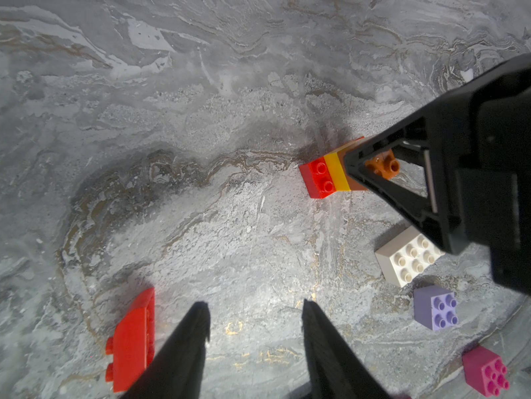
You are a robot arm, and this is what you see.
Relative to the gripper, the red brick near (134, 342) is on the left.
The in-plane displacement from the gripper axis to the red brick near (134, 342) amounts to 0.077 m to the left and 0.056 m down.
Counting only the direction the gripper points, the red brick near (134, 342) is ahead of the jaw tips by 0.022 m.
